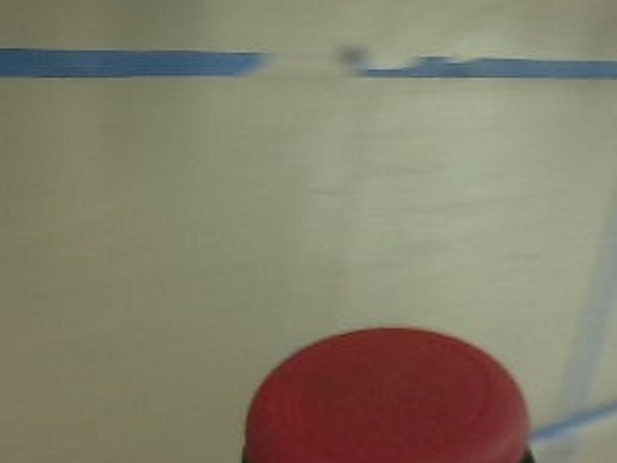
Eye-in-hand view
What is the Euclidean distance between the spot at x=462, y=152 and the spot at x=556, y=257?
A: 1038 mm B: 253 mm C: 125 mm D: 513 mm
C
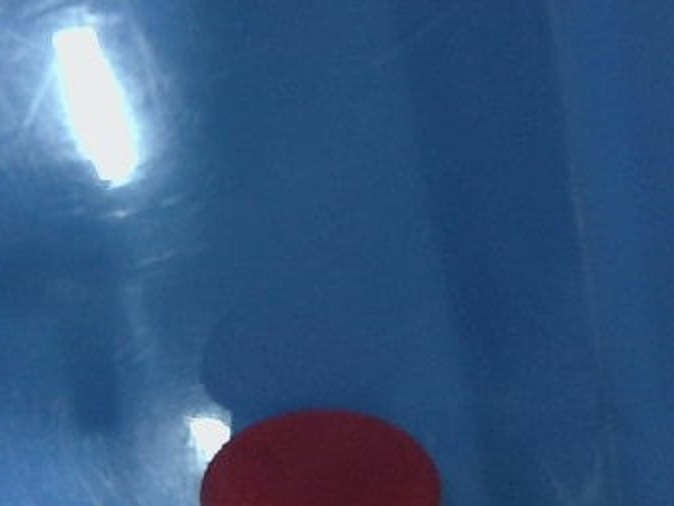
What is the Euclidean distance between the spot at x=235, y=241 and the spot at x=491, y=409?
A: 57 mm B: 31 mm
A
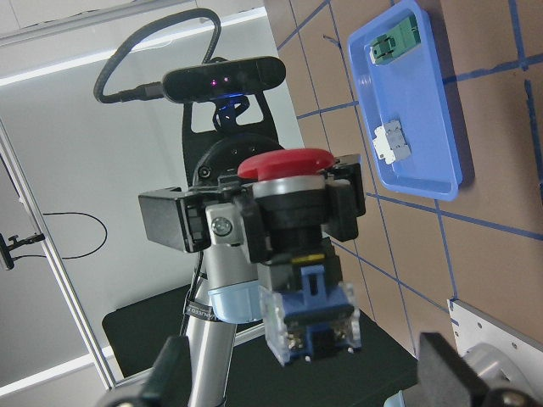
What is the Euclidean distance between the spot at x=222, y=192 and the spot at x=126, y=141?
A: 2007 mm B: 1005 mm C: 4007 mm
A
